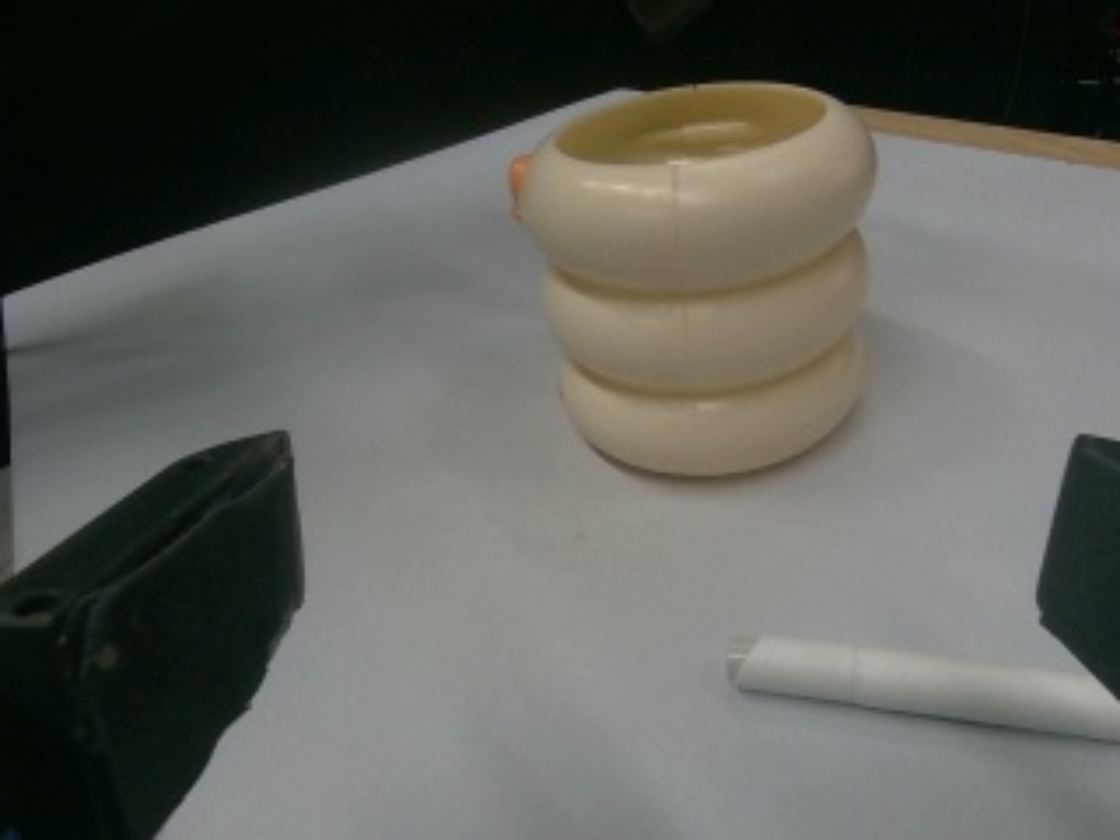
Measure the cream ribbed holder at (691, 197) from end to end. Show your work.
Physical span: about 12.8 cm
Endpoints: (693, 89), (693, 474)
Span in the image = 474 - 89 = 385 px
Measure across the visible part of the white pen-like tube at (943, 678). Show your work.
Physical span: about 1.2 cm
Endpoints: (939, 714), (946, 658)
Span in the image = sqrt((946 - 939)^2 + (714 - 658)^2) = 56 px
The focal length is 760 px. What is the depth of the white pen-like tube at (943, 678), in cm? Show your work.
Depth = focal length * physical span / span in the image = 760 * 1.2 / 56 = 16.3 cm
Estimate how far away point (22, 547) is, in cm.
26.9
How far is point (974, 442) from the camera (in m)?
0.236
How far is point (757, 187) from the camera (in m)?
0.186
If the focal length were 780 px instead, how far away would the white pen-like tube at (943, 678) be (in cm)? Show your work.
Depth = focal length * physical span / span in the image = 780 * 1.2 / 56 = 16.7 cm
